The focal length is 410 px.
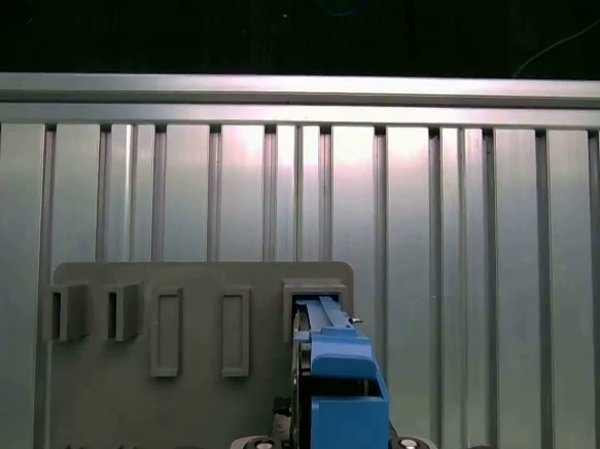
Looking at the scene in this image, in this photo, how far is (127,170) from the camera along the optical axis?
293 millimetres

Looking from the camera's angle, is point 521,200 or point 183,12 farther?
point 183,12

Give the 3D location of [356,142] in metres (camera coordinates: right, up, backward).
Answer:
(0.041, 0.059, -0.296)

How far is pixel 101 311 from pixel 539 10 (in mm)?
1347

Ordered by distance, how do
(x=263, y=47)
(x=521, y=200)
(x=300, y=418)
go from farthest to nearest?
1. (x=263, y=47)
2. (x=521, y=200)
3. (x=300, y=418)

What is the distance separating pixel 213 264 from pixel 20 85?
0.19 m

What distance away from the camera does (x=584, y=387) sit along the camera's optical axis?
284mm

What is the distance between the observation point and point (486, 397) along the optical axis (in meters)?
0.28

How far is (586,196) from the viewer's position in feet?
0.96

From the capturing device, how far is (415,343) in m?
0.29

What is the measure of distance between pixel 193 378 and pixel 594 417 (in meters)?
0.28

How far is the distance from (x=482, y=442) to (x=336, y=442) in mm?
235

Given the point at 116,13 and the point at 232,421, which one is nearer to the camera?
the point at 232,421

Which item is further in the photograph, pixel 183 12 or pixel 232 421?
pixel 183 12

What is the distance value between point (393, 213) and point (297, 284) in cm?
8.7

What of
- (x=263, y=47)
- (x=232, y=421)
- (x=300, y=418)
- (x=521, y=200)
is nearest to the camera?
(x=300, y=418)

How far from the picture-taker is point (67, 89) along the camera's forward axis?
29.4 cm

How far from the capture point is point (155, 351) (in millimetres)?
268

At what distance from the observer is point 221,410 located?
273 millimetres

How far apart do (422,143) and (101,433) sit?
0.991 feet

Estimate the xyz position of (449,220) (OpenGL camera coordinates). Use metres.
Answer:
(0.108, 0.003, -0.292)

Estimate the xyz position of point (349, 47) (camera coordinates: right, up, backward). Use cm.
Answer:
(13.4, 48.1, -111.3)

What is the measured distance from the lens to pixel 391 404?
281mm
